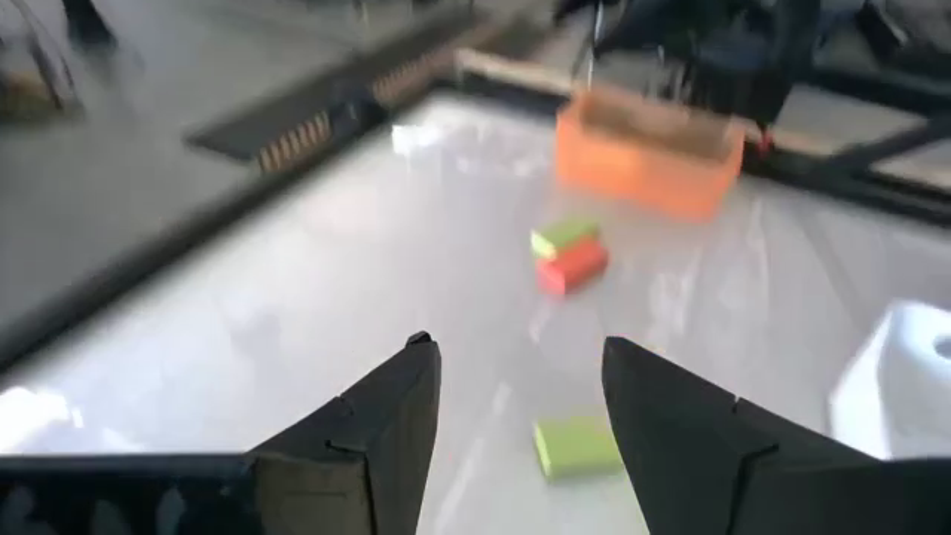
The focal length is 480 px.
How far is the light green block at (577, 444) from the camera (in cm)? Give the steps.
Actual size ≈ 3.4 cm
Opposite edges: (574, 416), (581, 475)
Size in pixels = √((581 - 574)² + (475 - 416)²) = 59 px
Distance from the camera = focal length × actual size / size in pixels = 480 × 3.4 / 59 = 27.7 cm
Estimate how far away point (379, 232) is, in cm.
43.6
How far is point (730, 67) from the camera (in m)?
0.513
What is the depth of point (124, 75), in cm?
252.7
